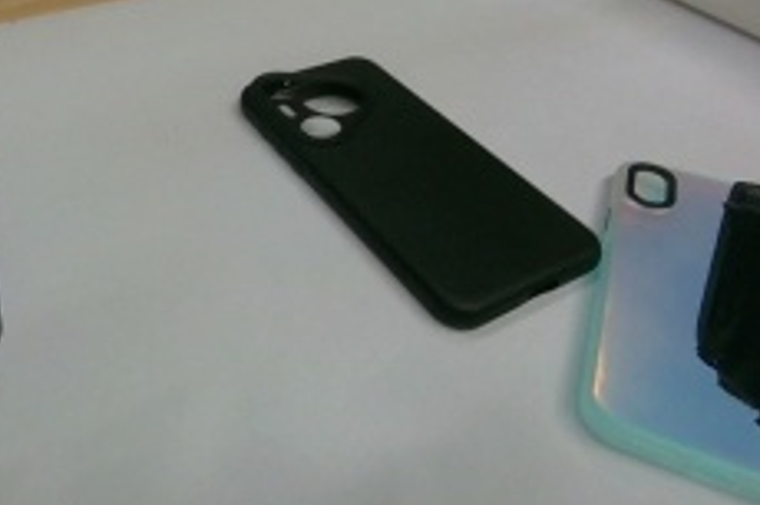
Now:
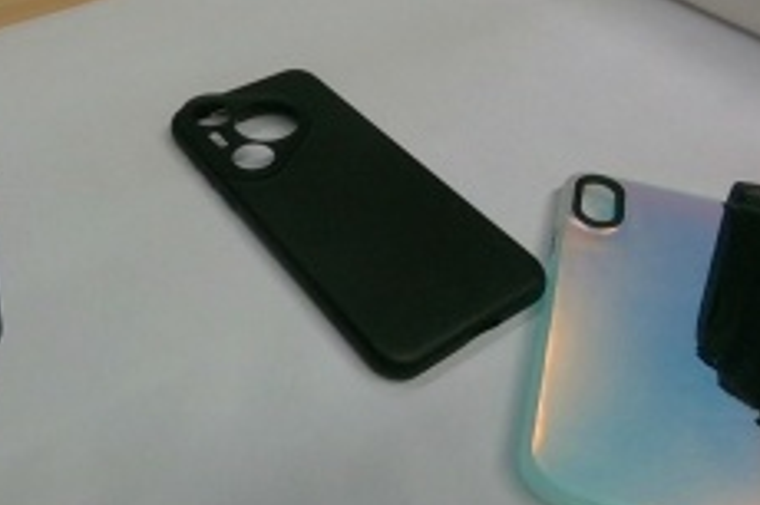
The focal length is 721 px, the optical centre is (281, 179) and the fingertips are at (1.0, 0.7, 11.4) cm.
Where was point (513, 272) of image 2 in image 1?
[571, 241]
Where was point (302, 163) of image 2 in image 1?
[366, 135]
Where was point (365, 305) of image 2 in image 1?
[430, 260]
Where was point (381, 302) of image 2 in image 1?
[446, 258]
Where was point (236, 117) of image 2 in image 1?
[302, 95]
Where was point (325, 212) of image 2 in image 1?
[390, 179]
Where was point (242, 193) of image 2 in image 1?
[310, 158]
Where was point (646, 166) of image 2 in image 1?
[694, 160]
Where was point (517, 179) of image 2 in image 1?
[571, 166]
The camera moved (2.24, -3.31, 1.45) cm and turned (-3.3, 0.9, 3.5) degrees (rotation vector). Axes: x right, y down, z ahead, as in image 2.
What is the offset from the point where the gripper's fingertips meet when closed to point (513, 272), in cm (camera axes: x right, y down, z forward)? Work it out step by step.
In image 1: (571, 241)
Lens distortion: small
With the camera's turn undone = (571, 241) rotated by (3.3, -0.9, -3.5) degrees = (559, 182)
Parallax in y = 182 - 272 = -90 px
Pixels from centre = 182 - 179 = 3 px
Depth = (focal length * move down - pixels from centre * move ahead) / parallax = (721 * (-3.31) - 3 * 1.45) / (-90) = (-2386.51 - 4.35) / (-90) = -2390.86 / (-90) = 26.6 cm
Right of the camera = (x - centre x) * depth / focal length = (513 - 281) * 26.6 / 721 = 8.6 cm
Down from the camera = (y - centre y) * depth / focal length = (272 - 179) * 26.6 / 721 = 3.4 cm
From the fingertips = (right, down, depth) - fingertips = (8.6, 3.4, 26.6) - (1.0, 0.7, 11.4) = (7.6, 2.7, 15.2) cm
Would the fingertips close on that exact spot? no
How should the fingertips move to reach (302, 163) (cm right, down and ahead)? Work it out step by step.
In image 1: (366, 135)
Lens distortion: small
With the camera's turn undone = (366, 135) rotated by (3.3, -0.9, -3.5) degrees = (351, 88)
Parallax in y = 88 - 163 = -75 px
Pixels from centre = 88 - 179 = -91 px
Depth = (focal length * move down - pixels from centre * move ahead) / parallax = (721 * (-3.31) - (-91) * 1.45) / (-75) = (-2386.51 - (-131.95)) / (-75) = -2254.56 / (-75) = 30.1 cm
Right of the camera = (x - centre x) * depth / focal length = (302 - 281) * 30.1 / 721 = 0.9 cm
Down from the camera = (y - centre y) * depth / focal length = (163 - 179) * 30.1 / 721 = -0.7 cm
From the fingertips = (right, down, depth) - fingertips = (0.9, -0.7, 30.1) - (1.0, 0.7, 11.4) = (-0.1, -1.4, 18.7) cm
Would the fingertips close on that exact spot? no
